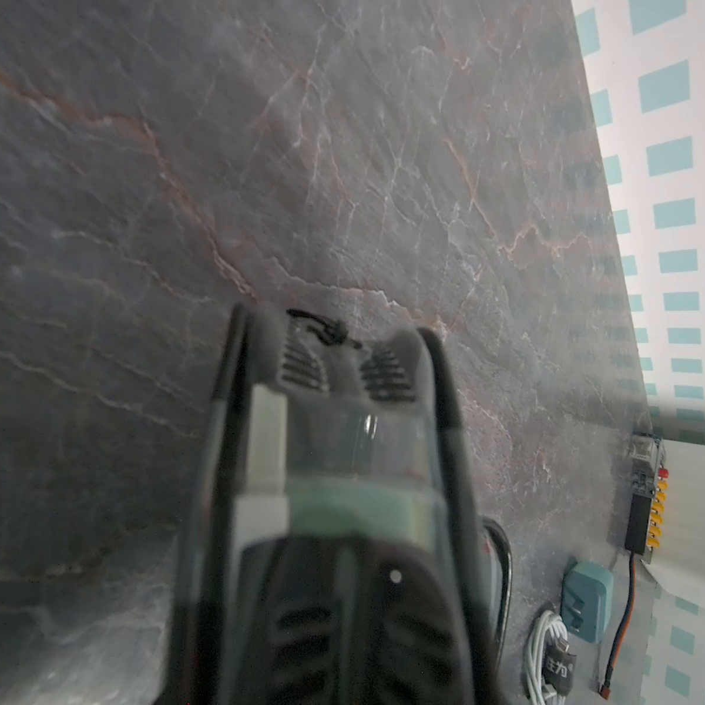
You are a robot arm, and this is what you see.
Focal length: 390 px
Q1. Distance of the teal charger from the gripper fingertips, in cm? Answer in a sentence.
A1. Distance is 32.5 cm.

